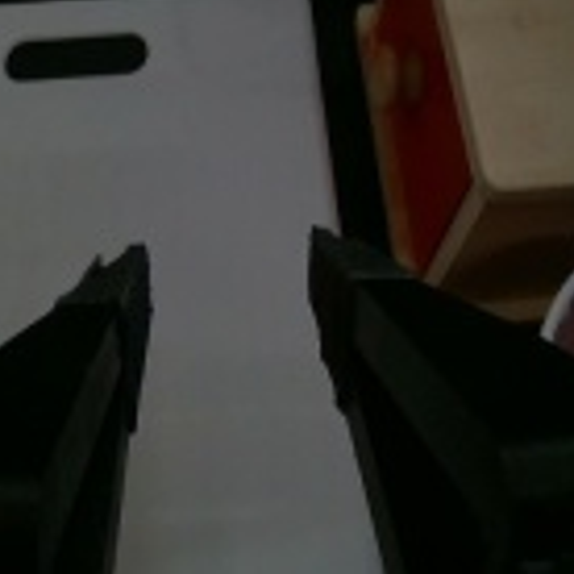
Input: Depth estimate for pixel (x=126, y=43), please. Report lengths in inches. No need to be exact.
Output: 12 in
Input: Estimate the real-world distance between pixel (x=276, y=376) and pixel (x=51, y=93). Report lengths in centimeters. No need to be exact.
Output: 15 cm
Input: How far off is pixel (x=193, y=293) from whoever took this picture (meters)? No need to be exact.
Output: 0.29 m
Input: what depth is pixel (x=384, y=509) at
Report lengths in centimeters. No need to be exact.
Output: 12 cm
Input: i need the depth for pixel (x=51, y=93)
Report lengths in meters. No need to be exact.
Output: 0.30 m
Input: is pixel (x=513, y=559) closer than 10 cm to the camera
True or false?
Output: true
